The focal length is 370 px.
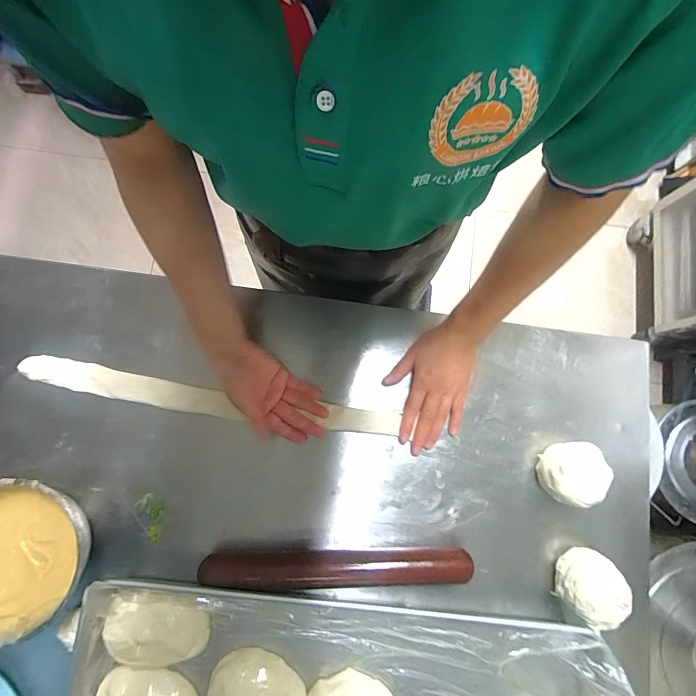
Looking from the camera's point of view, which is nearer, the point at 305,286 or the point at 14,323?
the point at 14,323

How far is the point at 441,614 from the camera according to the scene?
1.454 feet

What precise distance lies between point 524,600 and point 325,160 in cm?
56.0

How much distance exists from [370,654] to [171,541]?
0.28 metres

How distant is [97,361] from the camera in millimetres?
516

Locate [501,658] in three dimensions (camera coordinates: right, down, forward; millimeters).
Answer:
(172, 348, 418)

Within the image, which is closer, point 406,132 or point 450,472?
point 406,132

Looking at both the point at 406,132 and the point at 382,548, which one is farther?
the point at 382,548

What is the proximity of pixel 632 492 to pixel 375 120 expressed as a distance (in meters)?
0.56

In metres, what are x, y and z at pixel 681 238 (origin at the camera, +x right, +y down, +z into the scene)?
(1.142, -0.373, 1.275)

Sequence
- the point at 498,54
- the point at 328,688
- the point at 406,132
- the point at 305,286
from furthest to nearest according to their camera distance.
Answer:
the point at 305,286 → the point at 328,688 → the point at 406,132 → the point at 498,54

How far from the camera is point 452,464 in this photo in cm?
49.7

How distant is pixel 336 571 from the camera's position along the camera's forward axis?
464 mm

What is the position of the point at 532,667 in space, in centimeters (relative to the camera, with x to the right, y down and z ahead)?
(22.0, 38.0, 44.4)

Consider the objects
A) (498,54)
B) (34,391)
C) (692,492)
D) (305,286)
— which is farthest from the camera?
(692,492)

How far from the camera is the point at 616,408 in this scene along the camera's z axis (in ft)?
1.72

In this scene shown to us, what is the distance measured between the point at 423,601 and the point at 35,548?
1.525 feet

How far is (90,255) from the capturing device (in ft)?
4.58

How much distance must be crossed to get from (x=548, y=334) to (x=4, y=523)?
2.371 ft

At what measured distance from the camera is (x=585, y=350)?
538mm

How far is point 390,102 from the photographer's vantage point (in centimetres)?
18.0

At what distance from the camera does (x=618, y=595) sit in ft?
1.41

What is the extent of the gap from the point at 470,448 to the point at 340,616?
0.863 ft
